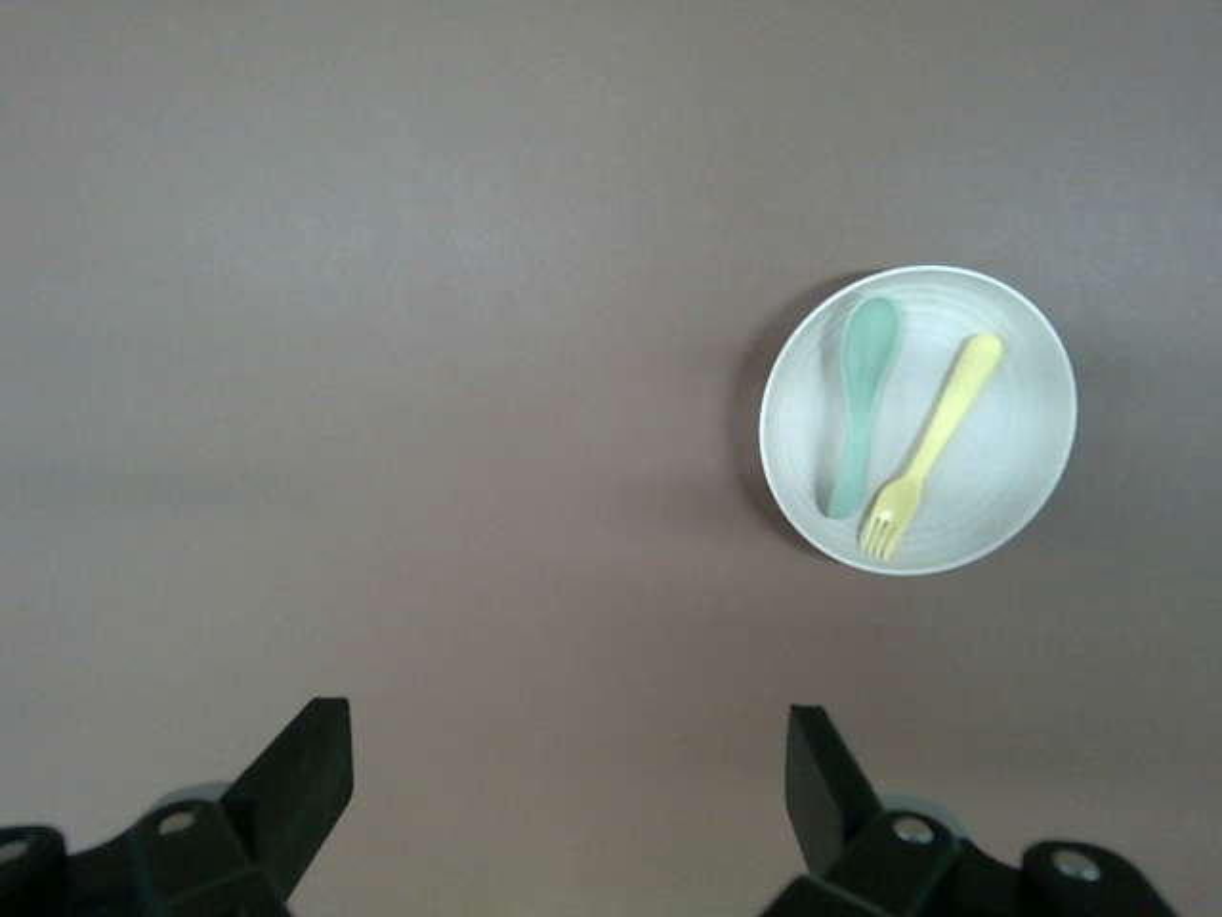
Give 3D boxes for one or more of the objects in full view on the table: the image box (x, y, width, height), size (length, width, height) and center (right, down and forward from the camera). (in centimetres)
- white plate: [760, 266, 317, 309]; [19.7, 19.5, 1.9]; [19.8, -2.2, 48.3] cm

